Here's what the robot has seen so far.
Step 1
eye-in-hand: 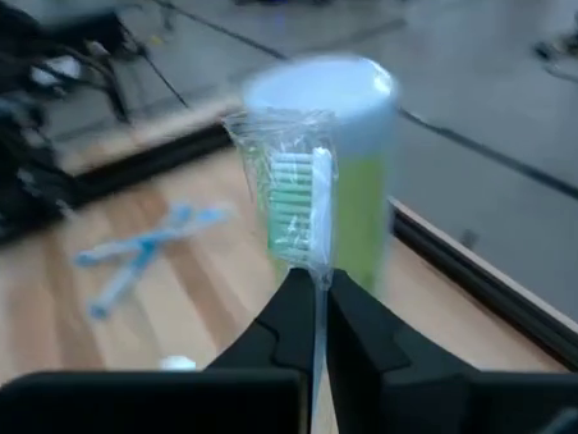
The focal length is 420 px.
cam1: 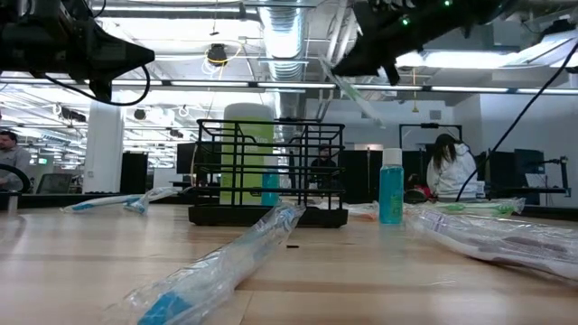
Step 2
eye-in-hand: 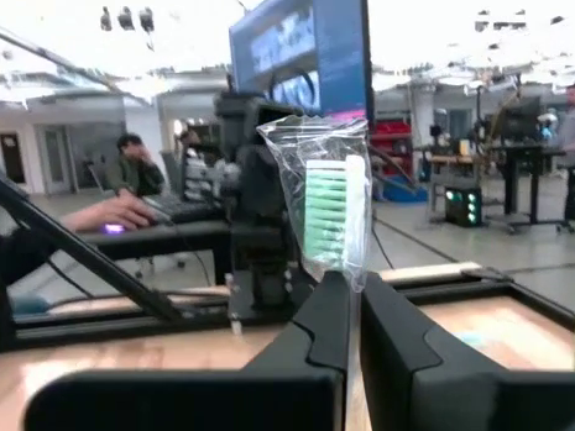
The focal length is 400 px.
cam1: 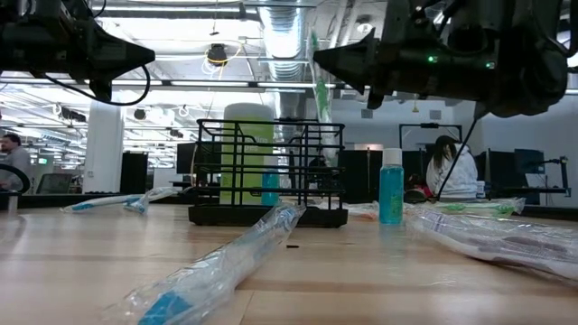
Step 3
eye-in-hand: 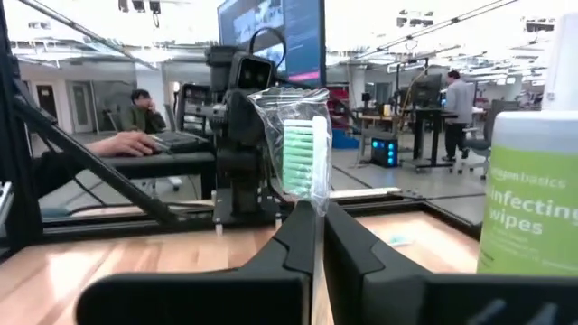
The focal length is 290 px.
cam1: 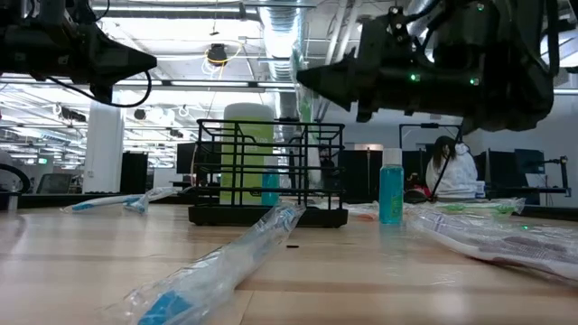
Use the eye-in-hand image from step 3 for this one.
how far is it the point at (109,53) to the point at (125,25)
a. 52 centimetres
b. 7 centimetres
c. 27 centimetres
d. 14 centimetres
a
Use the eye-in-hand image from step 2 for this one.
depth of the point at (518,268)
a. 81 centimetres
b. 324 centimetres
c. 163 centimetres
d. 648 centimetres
b
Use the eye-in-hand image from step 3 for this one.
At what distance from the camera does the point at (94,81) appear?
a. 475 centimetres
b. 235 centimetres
a
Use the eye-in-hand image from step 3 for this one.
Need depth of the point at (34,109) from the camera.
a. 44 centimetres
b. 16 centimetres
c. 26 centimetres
a
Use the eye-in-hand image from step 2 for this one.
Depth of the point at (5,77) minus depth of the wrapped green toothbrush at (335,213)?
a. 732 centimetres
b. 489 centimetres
b
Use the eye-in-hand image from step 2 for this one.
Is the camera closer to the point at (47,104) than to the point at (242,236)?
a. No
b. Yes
a
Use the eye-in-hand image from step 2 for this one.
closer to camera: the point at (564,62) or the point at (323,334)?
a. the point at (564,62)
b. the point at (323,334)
b
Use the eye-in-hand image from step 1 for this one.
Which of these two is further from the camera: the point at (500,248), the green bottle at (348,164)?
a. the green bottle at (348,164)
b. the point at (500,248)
b
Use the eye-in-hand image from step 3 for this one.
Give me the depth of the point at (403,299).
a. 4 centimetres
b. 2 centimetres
a
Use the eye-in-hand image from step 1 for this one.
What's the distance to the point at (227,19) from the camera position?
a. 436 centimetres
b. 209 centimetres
a
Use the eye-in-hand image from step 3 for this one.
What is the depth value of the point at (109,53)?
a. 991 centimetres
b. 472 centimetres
b
